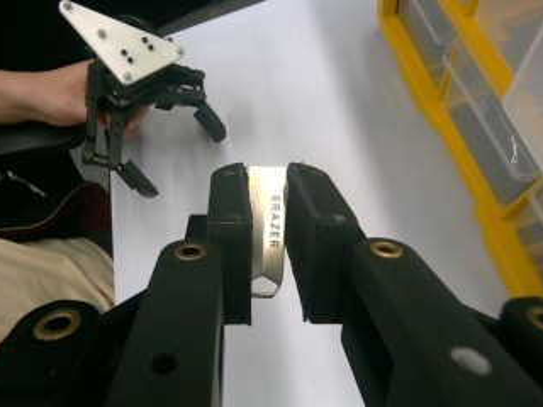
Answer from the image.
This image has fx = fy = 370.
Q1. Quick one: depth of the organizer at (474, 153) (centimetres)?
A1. approx. 32.0 centimetres

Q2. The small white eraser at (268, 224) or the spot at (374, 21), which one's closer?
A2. the small white eraser at (268, 224)

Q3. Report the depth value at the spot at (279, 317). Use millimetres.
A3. approx. 333 millimetres

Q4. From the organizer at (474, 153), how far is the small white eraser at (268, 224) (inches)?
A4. approx. 11.0 inches

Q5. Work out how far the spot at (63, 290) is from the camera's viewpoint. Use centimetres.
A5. approx. 41.4 centimetres

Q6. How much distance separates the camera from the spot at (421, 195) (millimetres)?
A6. approx. 353 millimetres

